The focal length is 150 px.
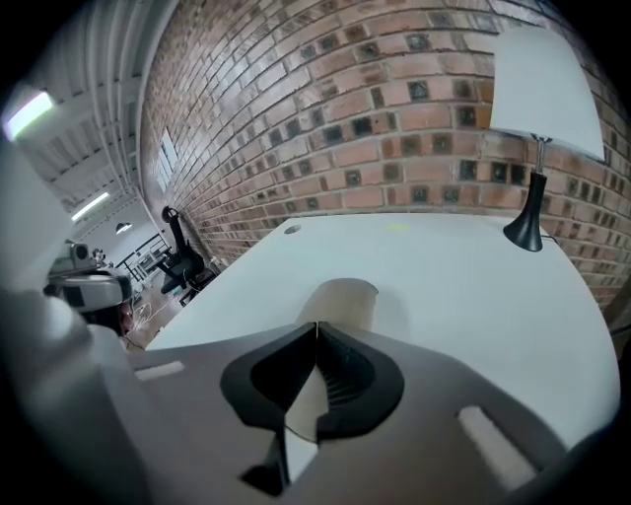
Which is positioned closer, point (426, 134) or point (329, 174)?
point (426, 134)

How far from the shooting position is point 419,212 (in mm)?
342

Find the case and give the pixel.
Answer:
(344, 299)

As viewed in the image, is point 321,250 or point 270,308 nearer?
point 270,308

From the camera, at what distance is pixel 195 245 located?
171.8 cm

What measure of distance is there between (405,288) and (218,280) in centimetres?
41.7

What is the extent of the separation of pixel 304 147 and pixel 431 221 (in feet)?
1.30

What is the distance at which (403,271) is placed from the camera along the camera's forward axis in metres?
0.22

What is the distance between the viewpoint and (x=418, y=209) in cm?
34.0

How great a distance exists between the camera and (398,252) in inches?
10.00

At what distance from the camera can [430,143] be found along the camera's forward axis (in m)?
0.24

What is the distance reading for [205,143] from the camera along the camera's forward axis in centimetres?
53.6

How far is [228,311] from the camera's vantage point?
24.9 cm

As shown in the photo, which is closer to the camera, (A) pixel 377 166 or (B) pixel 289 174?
(A) pixel 377 166

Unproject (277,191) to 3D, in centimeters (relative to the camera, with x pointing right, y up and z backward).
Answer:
(-15.5, 22.6, -53.2)

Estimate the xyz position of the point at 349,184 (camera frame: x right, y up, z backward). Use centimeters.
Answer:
(8.8, 18.7, -39.5)

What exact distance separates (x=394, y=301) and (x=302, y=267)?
7.19 inches

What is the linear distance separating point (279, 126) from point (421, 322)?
1.868 feet
